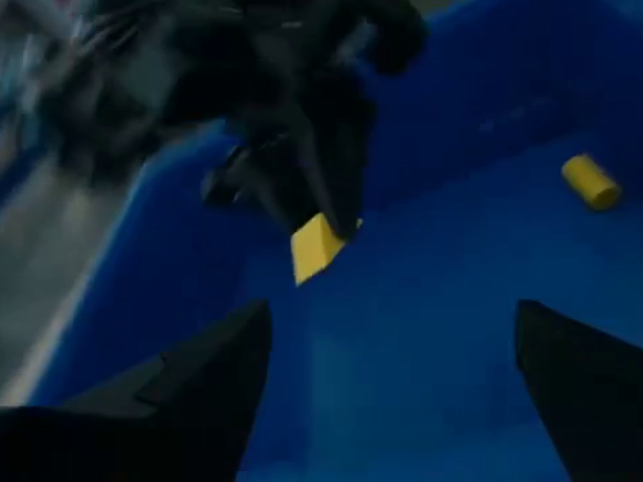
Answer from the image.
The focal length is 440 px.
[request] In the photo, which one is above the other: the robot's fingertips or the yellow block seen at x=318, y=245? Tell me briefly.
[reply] In the photo, the yellow block seen at x=318, y=245 is above the robot's fingertips.
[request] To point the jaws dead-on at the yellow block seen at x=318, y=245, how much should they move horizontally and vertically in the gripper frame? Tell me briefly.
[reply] It's 3.3cm to the left and 2.9cm down.
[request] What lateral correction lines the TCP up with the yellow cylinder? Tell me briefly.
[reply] Something like 22.3cm to the right.
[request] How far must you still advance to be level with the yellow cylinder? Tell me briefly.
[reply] Approx. 34.8cm.
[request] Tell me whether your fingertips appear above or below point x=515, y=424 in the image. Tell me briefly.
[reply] In the image, the fingertips are above point x=515, y=424.
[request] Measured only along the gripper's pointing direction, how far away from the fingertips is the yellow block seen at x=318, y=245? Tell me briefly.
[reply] Estimated 13.1cm.
